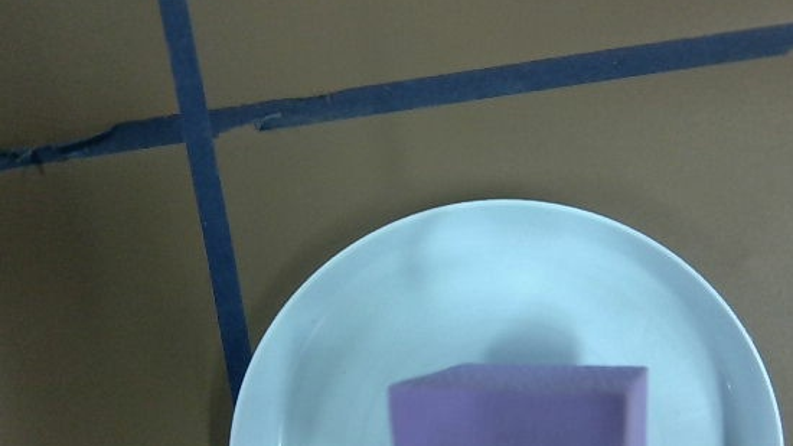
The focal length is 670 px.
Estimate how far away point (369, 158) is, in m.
0.235
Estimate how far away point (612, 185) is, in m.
0.233
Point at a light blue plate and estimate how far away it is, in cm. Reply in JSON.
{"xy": [482, 282], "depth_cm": 23.4}
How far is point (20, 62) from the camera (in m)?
0.234
